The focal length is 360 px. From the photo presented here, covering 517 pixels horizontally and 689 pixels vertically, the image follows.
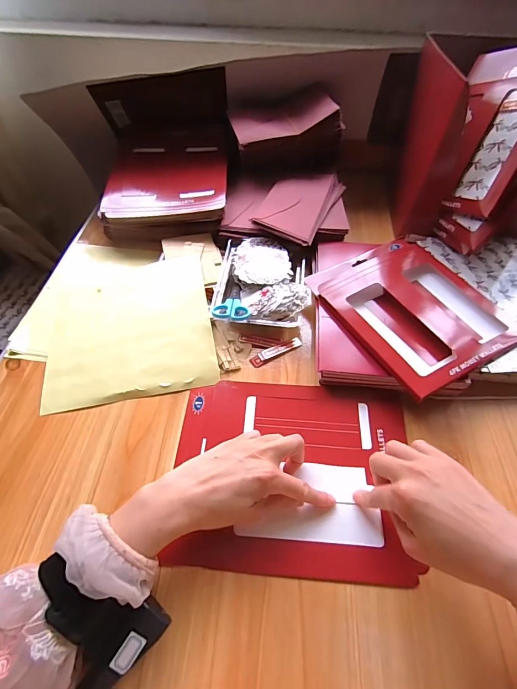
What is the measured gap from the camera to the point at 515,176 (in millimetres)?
479

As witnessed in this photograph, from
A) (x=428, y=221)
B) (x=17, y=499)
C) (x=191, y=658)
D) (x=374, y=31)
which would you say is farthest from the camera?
(x=374, y=31)

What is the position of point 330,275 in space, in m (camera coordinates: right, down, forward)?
(0.105, -0.101, 0.530)

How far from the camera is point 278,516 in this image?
0.363 meters

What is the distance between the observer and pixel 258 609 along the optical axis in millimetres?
314

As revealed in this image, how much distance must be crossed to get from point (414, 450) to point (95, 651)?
0.300 metres

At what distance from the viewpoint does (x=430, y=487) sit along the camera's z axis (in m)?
0.288

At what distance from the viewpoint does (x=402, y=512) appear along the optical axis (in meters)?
0.288

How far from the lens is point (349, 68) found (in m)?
0.630

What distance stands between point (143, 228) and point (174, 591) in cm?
50.7

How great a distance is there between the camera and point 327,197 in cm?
62.2

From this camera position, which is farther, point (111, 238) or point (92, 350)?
point (111, 238)

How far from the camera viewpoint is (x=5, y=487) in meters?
0.376

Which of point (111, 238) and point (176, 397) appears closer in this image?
point (176, 397)

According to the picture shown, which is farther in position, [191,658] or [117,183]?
[117,183]

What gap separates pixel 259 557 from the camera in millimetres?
341

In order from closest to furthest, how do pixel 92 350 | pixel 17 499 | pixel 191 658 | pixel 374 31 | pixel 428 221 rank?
pixel 191 658, pixel 17 499, pixel 92 350, pixel 428 221, pixel 374 31

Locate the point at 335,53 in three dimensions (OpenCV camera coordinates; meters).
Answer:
(0.131, -0.494, 0.612)

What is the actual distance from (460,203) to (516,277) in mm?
138

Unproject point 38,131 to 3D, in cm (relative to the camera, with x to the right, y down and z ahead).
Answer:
(-48.1, -46.8, 79.0)

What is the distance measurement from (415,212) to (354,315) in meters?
0.263

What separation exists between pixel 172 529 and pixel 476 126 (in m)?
0.664

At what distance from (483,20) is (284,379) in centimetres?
70.7
